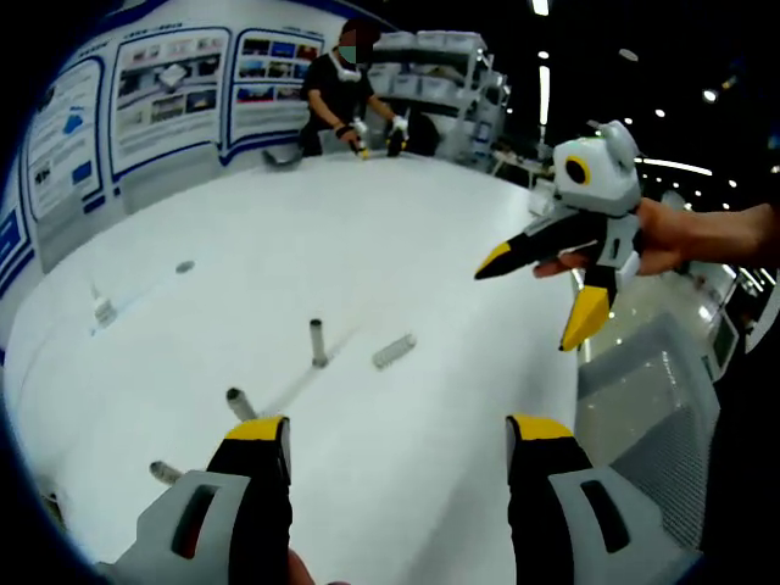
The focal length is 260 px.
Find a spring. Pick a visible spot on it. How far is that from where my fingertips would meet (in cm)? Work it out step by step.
Where the fingertips would meet: at (401, 419), depth: about 11.6 cm
Spring: at (394, 352), depth: about 26.6 cm
Forward = object depth - fingertip depth = 26.6 - 11.6 = 15.0 cm
Right of the fingertips: about -0.3 cm
Down from the fingertips: about -0.2 cm
Straight-line distance = sqrt(forward^2 + right^2 + down^2) = sqrt(15.0^2 + (-0.3)^2 + (-0.2)^2) = 15.0 cm
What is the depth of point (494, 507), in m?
0.153
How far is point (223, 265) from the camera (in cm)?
35.0
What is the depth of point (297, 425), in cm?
19.5
